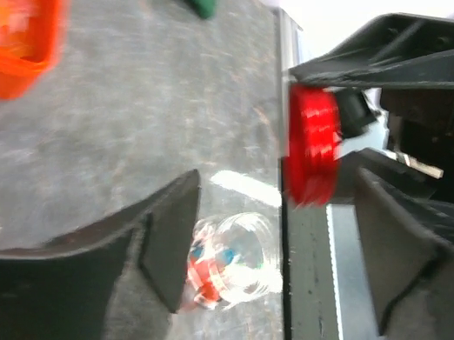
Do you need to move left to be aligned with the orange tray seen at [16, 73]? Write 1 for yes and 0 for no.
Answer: 1
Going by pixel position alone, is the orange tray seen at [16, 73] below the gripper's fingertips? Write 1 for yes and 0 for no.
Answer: 0
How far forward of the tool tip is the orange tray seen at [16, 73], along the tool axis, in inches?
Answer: 4.2in
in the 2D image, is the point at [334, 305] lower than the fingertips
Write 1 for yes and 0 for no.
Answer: 1
